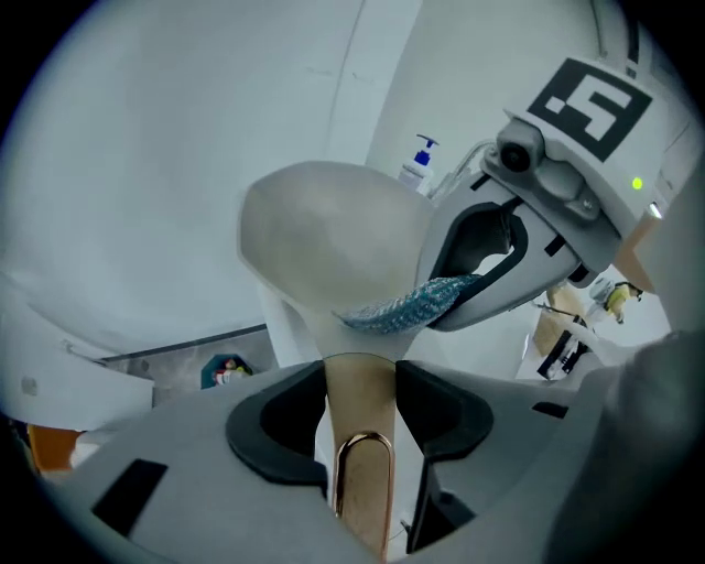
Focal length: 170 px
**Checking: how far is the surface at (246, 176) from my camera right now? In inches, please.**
Its depth is about 9.7 in.

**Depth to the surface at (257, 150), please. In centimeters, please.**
I'd estimate 21.8 cm.

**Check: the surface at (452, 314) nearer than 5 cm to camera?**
no

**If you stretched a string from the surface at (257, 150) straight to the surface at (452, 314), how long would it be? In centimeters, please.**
Around 36.2 cm, point to point.

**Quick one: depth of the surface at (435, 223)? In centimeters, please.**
It's roughly 12.0 cm from the lens.

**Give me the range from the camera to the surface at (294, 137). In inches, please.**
The depth is 9.0 in.

